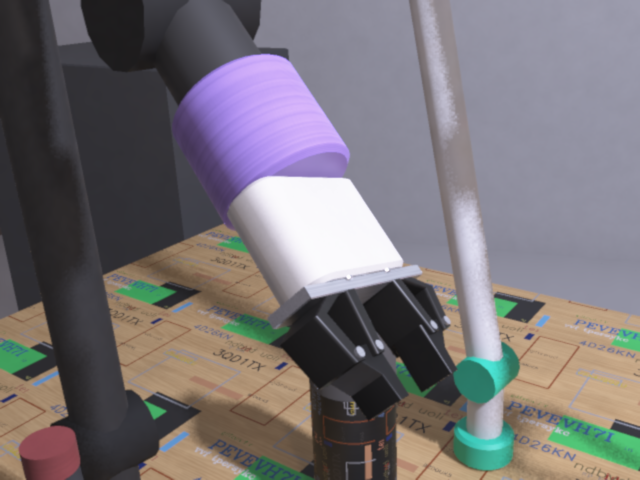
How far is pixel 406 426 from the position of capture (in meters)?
0.889

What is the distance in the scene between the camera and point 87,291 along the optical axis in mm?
564

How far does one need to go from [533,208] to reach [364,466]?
9.656 ft

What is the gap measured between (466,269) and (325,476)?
25.9 centimetres

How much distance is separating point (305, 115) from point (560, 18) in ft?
10.234

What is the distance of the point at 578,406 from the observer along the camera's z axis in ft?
2.994

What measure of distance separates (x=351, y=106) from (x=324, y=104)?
0.144m

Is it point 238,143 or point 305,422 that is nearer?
point 238,143

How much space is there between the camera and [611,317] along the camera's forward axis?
3.717 ft

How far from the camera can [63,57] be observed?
1.933 meters

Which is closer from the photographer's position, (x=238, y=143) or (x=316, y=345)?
(x=316, y=345)

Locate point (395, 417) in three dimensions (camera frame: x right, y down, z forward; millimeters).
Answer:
(76, 180, 716)

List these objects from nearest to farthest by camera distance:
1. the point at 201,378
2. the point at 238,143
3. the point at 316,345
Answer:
the point at 316,345, the point at 238,143, the point at 201,378

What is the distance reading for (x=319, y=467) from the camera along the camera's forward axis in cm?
72.6

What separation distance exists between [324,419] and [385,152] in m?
2.980

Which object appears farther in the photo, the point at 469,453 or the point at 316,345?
the point at 469,453

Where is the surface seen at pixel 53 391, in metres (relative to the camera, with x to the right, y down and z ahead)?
(-0.377, 0.214, 1.000)

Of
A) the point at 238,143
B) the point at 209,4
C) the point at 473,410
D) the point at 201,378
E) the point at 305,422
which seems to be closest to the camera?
the point at 238,143

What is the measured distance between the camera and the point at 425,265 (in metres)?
3.441

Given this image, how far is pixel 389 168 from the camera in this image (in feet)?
11.854

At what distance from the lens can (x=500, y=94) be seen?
3306 mm

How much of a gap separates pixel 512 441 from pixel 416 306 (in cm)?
54.1

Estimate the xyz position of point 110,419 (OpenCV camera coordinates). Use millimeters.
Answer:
(-178, 152, 600)
